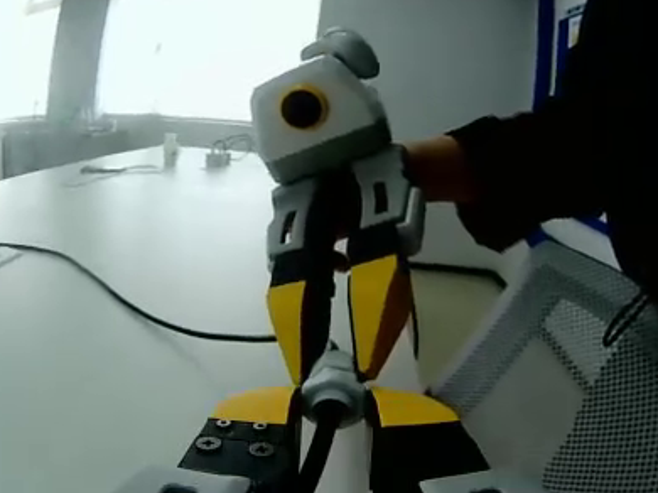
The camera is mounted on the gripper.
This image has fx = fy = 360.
The spot at (x=277, y=422) or the spot at (x=355, y=7): which one is farther away from the camera?
=> The spot at (x=355, y=7).
What distance is the spot at (x=257, y=32) from the camera at? In inches, please.
=> 86.1 in.
At what distance from the camera does the spot at (x=598, y=346) appear? In inches, please.
=> 6.9 in.
Is the spot at (x=63, y=303) nearer the camera than the spot at (x=542, y=279), or is it the reverse?
=> The spot at (x=542, y=279).
Between the spot at (x=257, y=32) and the spot at (x=355, y=7), what's the distance? In inches, please.
=> 28.4 in.
